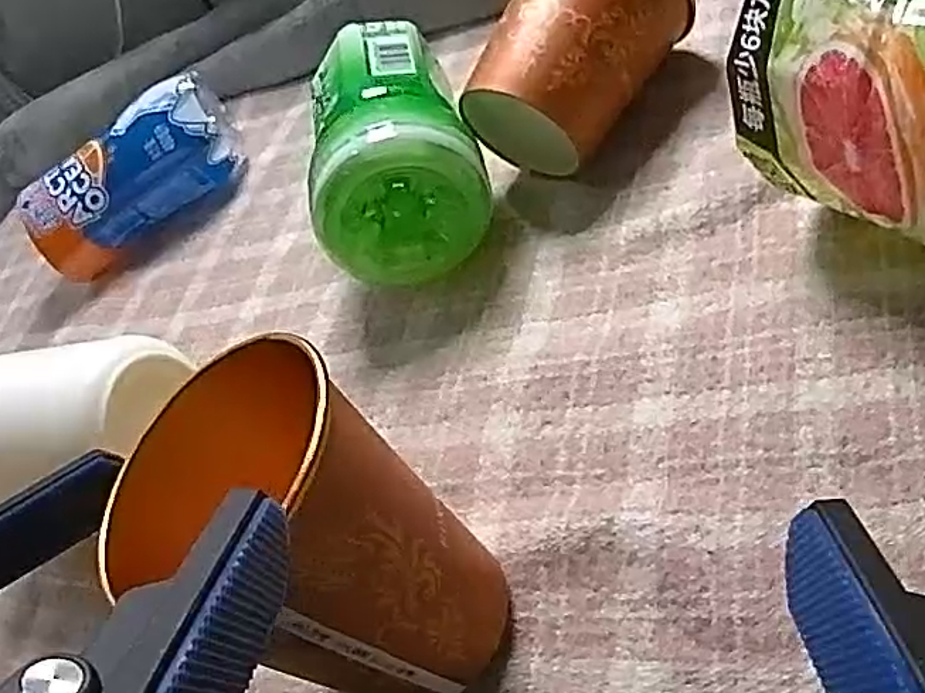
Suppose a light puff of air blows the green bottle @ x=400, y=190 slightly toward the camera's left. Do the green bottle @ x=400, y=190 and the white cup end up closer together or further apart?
Closer together
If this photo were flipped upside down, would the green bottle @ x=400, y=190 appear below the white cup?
Yes
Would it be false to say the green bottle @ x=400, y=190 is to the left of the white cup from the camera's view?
Yes
